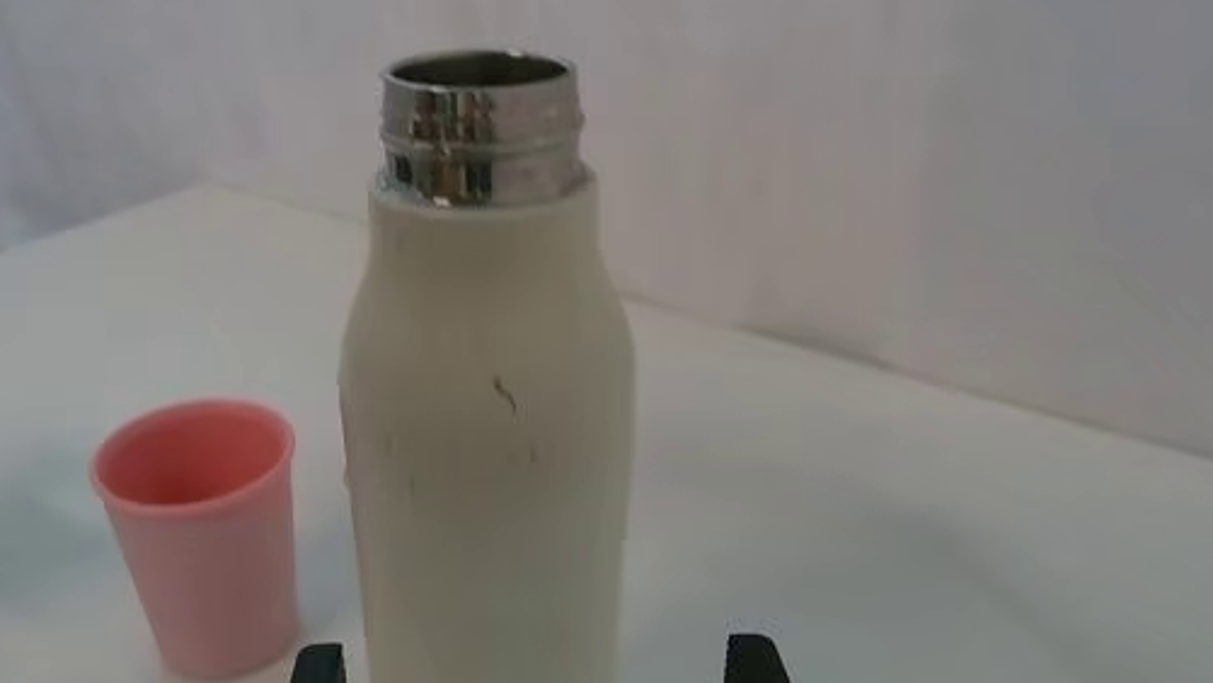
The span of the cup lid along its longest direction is 9.9 cm.
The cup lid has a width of 5.7 cm.
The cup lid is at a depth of 30.2 cm.
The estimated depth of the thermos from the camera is 20.0 cm.
